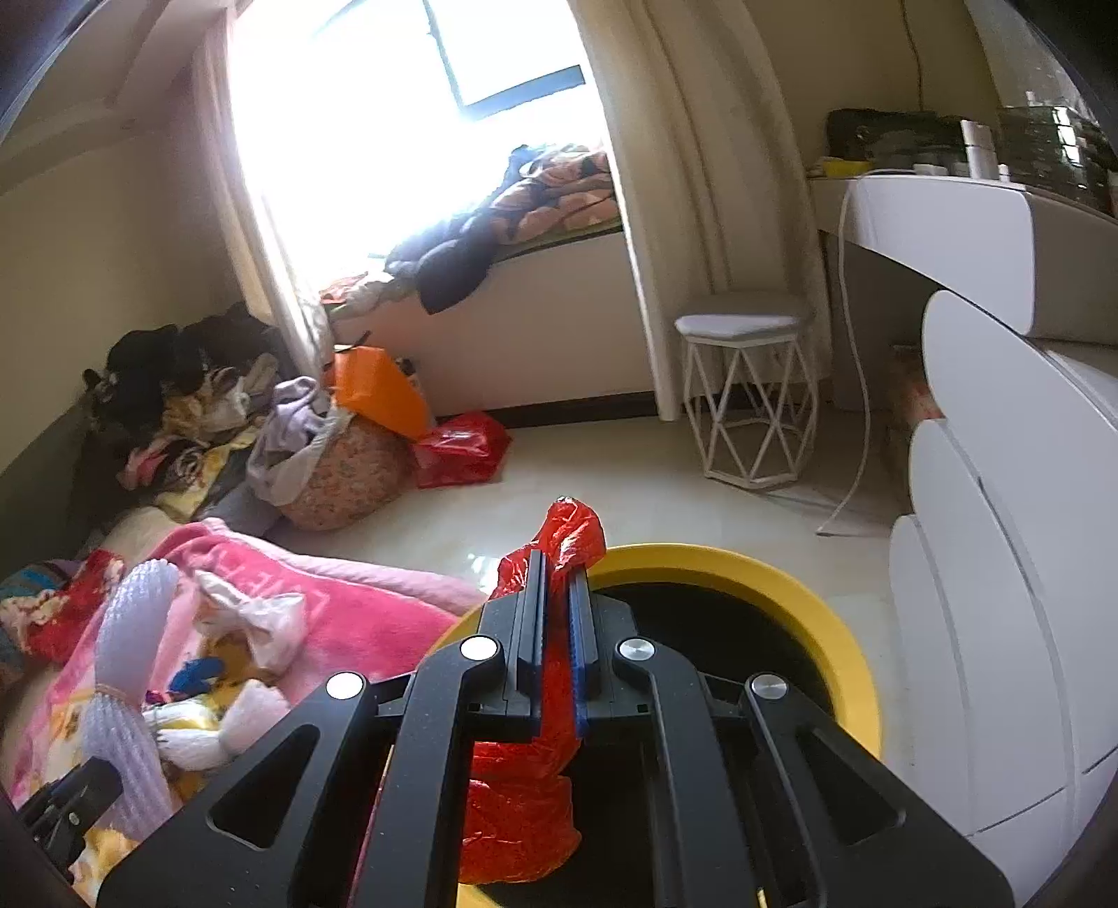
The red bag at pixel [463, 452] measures 0.4 m across.
